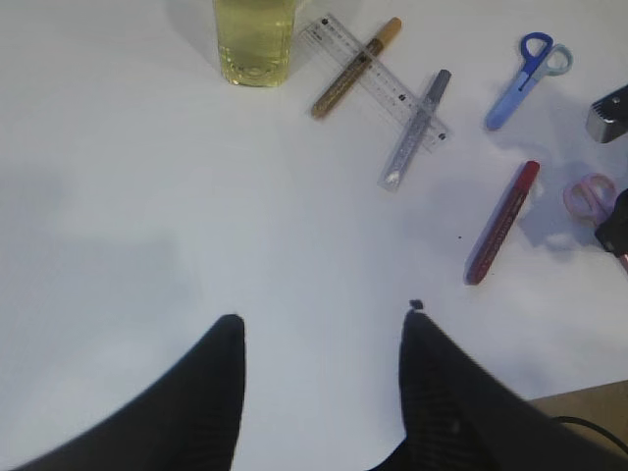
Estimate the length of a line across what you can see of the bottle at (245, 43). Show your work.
Physical size ≈ 5.7 cm
Endpoints: (218, 43), (289, 43)
Size in the image = 289 - 218 = 71 px
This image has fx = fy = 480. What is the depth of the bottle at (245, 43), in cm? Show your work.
Distance from the camera = focal length × physical size / size in the image = 480 × 5.7 / 71 = 38.5 cm
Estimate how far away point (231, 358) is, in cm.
10.1
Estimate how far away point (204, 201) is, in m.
0.398
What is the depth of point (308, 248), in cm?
39.8
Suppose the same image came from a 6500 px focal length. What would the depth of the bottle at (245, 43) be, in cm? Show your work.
Distance from the camera = focal length × physical size / size in the image = 6500 × 5.7 / 71 = 521.8 cm
